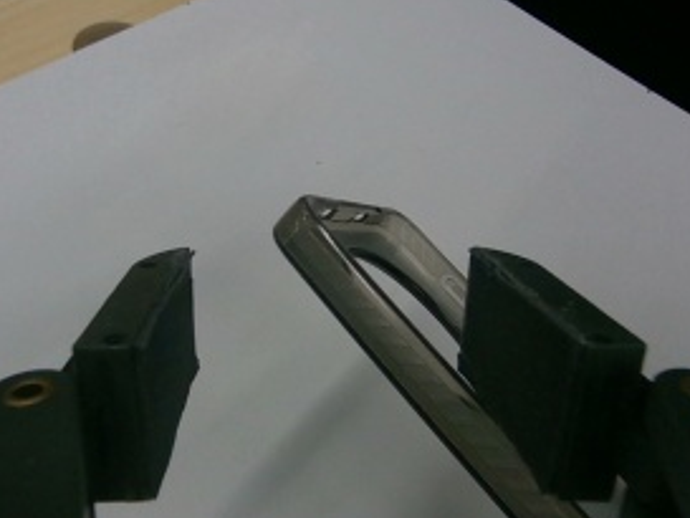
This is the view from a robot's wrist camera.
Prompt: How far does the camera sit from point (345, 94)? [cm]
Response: roughly 33cm

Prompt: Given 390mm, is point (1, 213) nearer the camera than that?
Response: yes

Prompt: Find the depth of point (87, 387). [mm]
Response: roughly 68mm

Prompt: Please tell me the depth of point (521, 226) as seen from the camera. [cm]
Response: roughly 30cm

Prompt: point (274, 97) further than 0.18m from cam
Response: yes

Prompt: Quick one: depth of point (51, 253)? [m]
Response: roughly 0.23m

